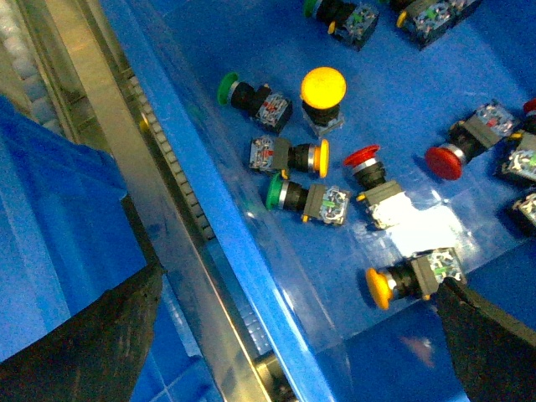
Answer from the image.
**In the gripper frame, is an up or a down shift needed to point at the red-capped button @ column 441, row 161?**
down

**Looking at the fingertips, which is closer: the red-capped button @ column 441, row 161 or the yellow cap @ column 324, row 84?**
yellow cap

